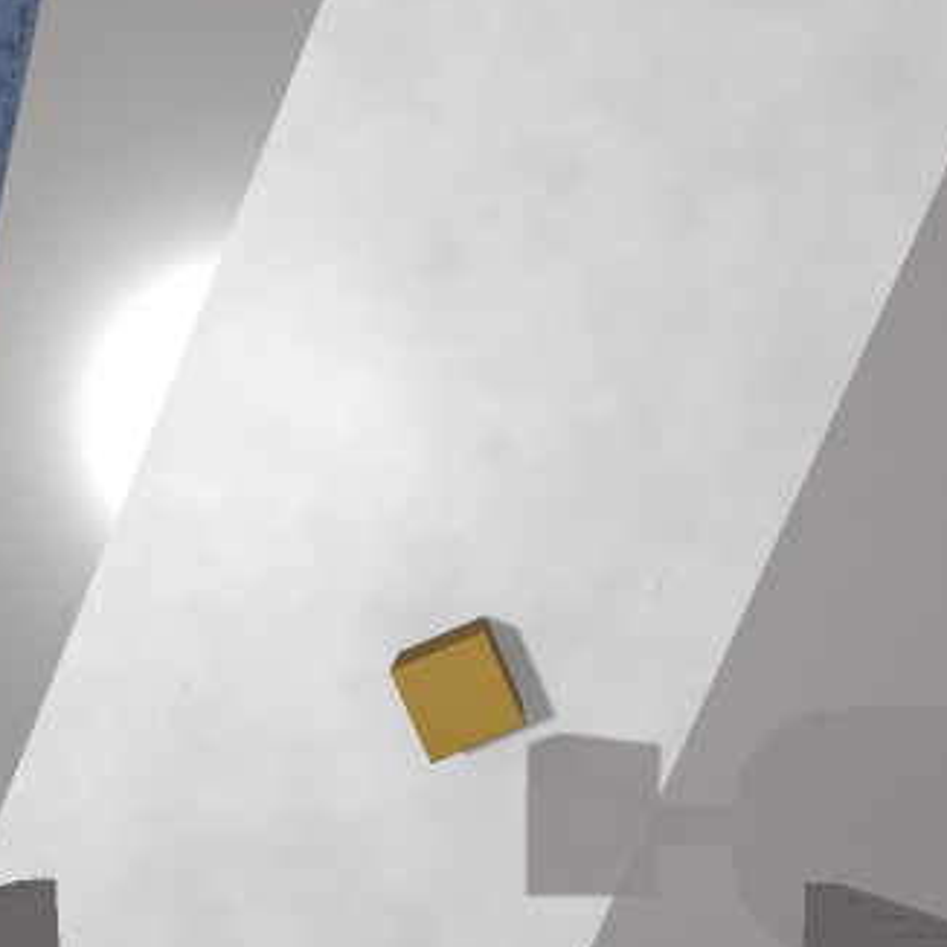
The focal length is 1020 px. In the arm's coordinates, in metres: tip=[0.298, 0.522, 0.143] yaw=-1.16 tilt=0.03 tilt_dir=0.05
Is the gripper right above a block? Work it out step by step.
Block: at (457, 689)
Where the gripper would land: (464, 654)
Offset right in the picture: about -0.003 m
Offset up in the picture: about -0.012 m
Picture right, in the arm's axes = (cos(yaw), sin(yaw)) = (cos(-1.16), sin(-1.16)) = (0.399, -0.917)
Picture up, in the arm's axes = (-sin(yaw), cos(yaw)) = (0.917, 0.399)
Move = offset right * picture right + offset up * picture up = -0.003 * (0.399, -0.917) + (-0.012) * (0.917, 0.399) = (-0.012, -0.002) m
Goal = tip + move = (0.298, 0.522) + (-0.012, -0.002) = (0.286, 0.520) m
Length of the move = sqrt((-0.012)^2 + (-0.002)^2) = 0.012 m
Lined up (within 0.02 m)? 0.012 < 0.02, so yes
